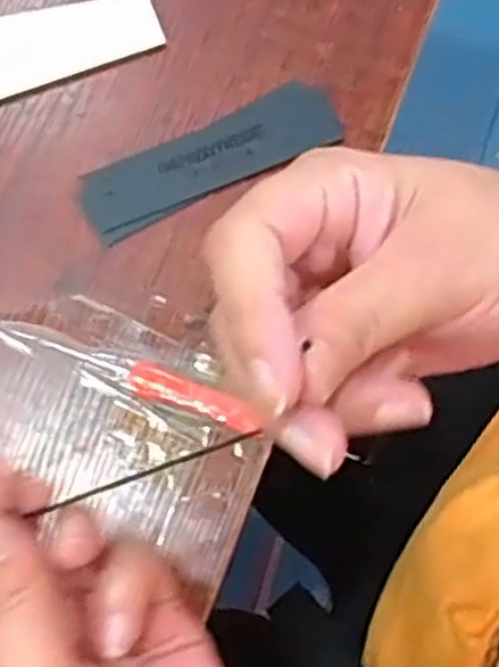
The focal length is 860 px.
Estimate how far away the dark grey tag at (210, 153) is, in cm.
41.6
